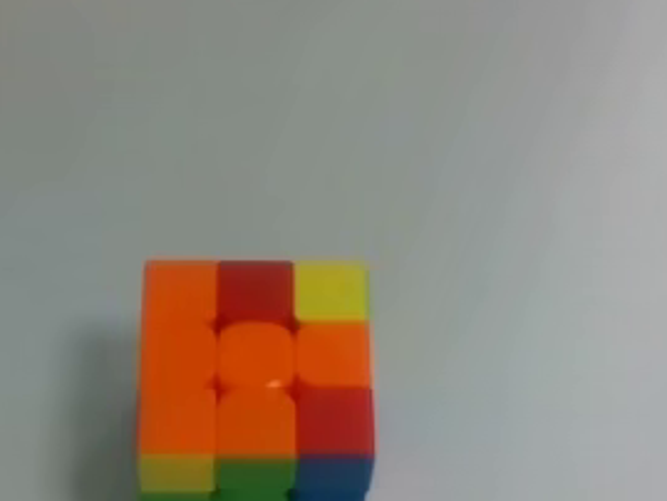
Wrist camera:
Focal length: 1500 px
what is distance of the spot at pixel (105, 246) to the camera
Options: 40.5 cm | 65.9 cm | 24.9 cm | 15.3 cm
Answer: 40.5 cm
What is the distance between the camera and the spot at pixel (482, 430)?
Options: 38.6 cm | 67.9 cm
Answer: 38.6 cm
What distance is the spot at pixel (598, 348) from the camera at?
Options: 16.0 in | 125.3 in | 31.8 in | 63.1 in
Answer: 16.0 in
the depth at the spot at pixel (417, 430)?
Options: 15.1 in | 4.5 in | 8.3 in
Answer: 15.1 in
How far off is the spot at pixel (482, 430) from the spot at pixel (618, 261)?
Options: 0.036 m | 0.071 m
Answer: 0.071 m
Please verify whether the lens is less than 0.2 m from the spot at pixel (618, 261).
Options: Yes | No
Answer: No
